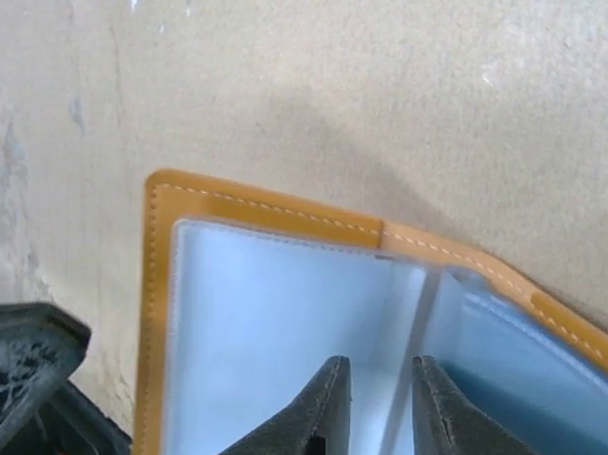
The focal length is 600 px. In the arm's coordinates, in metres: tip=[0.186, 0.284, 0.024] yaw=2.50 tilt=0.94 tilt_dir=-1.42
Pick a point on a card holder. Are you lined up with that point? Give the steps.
Card holder: pixel (247, 326)
Spot straight below the gripper: (401, 361)
Offset right in the picture ≈ -0.029 m
Offset up in the picture ≈ 0.009 m
Picture right, in the arm's axes = (cos(yaw), sin(yaw)) = (cos(2.50), sin(2.50)) = (-0.801, 0.598)
Picture up, in the arm's axes = (-sin(yaw), cos(yaw)) = (-0.598, -0.801)
Move = offset right × picture right + offset up × picture up = -0.029 × (-0.801, 0.598) + 0.009 × (-0.598, -0.801) = (0.018, -0.025) m
Goal = tip + move = (0.186, 0.284) + (0.018, -0.025) = (0.204, 0.259) m
Distance to move = √(0.018² + (-0.025)²) = 0.031 m
Lined up (within 0.02 m)? 0.031 ≥ 0.02, so no
